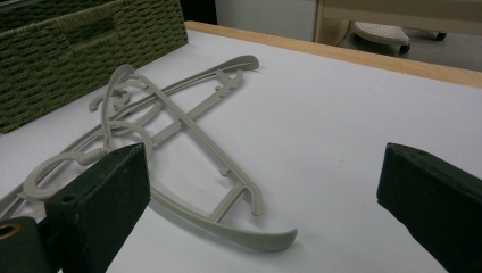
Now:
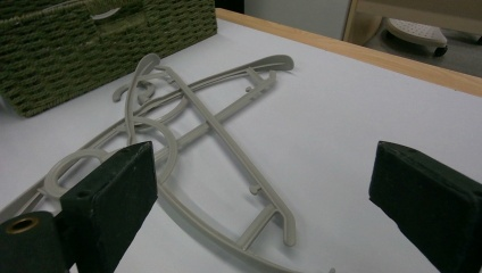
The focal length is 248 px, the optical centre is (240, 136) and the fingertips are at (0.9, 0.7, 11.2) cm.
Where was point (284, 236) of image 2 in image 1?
[252, 207]
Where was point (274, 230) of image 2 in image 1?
[244, 206]
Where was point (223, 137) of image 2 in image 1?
[196, 131]
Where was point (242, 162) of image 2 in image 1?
[213, 150]
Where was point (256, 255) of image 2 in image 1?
[226, 225]
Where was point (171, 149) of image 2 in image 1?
[146, 147]
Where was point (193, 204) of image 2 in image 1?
[169, 191]
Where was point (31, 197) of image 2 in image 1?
[10, 202]
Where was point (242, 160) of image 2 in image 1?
[213, 149]
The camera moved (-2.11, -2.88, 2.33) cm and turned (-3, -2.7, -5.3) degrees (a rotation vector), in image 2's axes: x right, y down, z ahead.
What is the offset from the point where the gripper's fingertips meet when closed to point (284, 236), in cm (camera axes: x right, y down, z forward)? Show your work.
In image 1: (252, 207)
Lens distortion: small
Without the rotation = (252, 207) rotated by (3, 2.7, 5.3) degrees = (258, 195)
Shift in y = 195 - 236 = -41 px
Pixels from centre = 195 - 136 = 59 px
Depth = (focal length * move down - pixels from centre * move ahead) / shift = (248 * (-2.88) - 59 * 2.33) / (-41) = (-714.24 - 137.47) / (-41) = -851.71 / (-41) = 20.8 cm
Right of the camera = (x - centre x) * depth / focal length = (284 - 240) * 20.8 / 248 = 3.7 cm
Down from the camera = (y - centre y) * depth / focal length = (236 - 136) * 20.8 / 248 = 8.4 cm
From the fingertips = (right, down, depth) - fingertips = (3.7, 8.4, 20.8) - (0.9, 0.7, 11.2) = (2.8, 7.7, 9.6) cm
Between the fingers? no
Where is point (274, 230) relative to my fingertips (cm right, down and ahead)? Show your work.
In image 1: (244, 206)
Lens distortion: small
Without the rotation = (244, 206) rotated by (3, 2.7, 5.3) degrees = (250, 193)
Shift in y = 193 - 230 = -37 px
Pixels from centre = 193 - 136 = 57 px
Depth = (focal length * move down - pixels from centre * move ahead) / shift = (248 * (-2.88) - 57 * 2.33) / (-37) = (-714.24 - 132.81) / (-37) = -847.05 / (-37) = 22.9 cm
Right of the camera = (x - centre x) * depth / focal length = (274 - 240) * 22.9 / 248 = 3.1 cm
Down from the camera = (y - centre y) * depth / focal length = (230 - 136) * 22.9 / 248 = 8.7 cm
From the fingertips = (right, down, depth) - fingertips = (3.1, 8.7, 22.9) - (0.9, 0.7, 11.2) = (2.2, 8.0, 11.7) cm
Between the fingers? no
